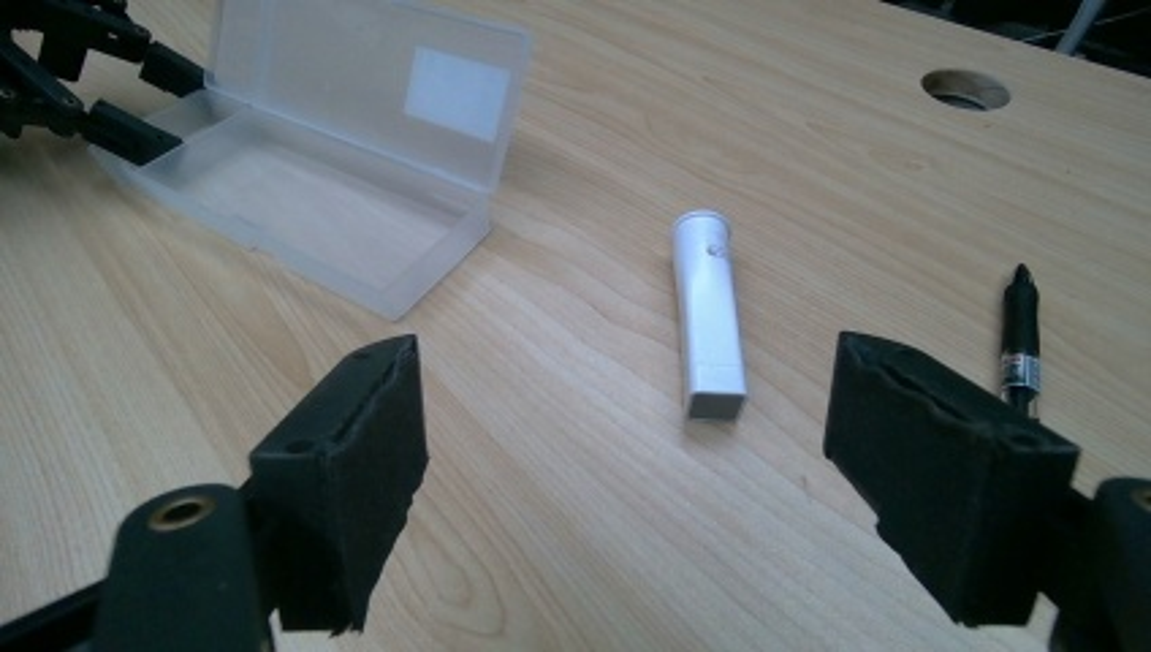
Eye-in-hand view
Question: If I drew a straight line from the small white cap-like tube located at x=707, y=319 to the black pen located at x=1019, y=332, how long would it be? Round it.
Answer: about 12 cm

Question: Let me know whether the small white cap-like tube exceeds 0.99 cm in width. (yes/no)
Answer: yes

